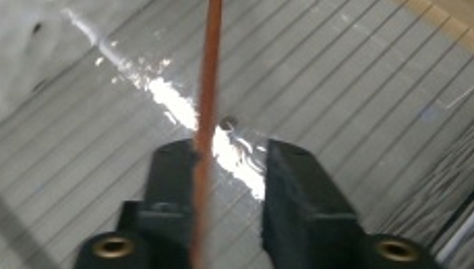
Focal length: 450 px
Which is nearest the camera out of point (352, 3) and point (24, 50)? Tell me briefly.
That's point (24, 50).
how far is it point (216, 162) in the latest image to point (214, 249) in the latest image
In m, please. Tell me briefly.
Roughly 0.037 metres in a straight line.
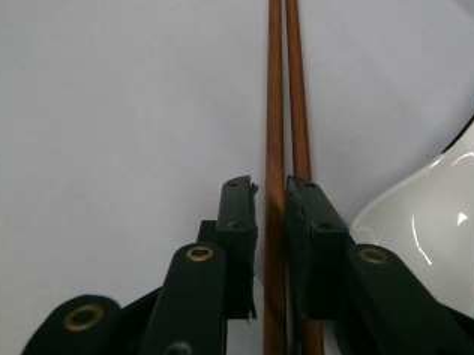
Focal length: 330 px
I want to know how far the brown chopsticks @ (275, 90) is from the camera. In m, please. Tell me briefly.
Roughly 0.136 metres from the viewpoint.
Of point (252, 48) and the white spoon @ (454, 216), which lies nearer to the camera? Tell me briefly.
Going with the white spoon @ (454, 216).
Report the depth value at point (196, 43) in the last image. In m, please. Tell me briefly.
I'd estimate 0.148 metres.
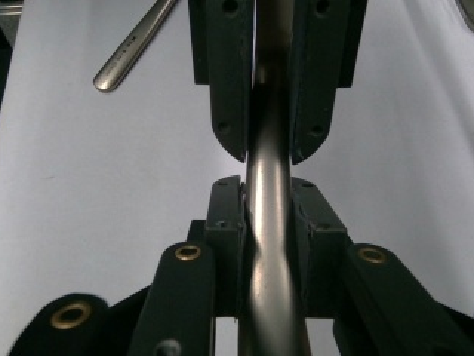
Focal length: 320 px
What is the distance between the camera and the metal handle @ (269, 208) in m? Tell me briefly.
It's roughly 0.076 metres from the lens.
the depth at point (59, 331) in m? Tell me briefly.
0.044 metres.
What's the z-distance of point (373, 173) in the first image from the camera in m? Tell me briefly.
The depth is 0.196 metres.
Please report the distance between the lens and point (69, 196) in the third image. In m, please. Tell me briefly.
It's roughly 0.151 metres from the lens.
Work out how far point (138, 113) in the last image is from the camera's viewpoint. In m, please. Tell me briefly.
It's roughly 0.169 metres from the lens.
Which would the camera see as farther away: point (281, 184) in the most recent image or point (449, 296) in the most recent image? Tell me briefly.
My answer is point (449, 296) in the most recent image.
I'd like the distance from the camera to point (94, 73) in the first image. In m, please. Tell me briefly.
The camera is 0.206 metres from point (94, 73) in the first image.
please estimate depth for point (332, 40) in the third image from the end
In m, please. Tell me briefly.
The depth is 0.220 metres.
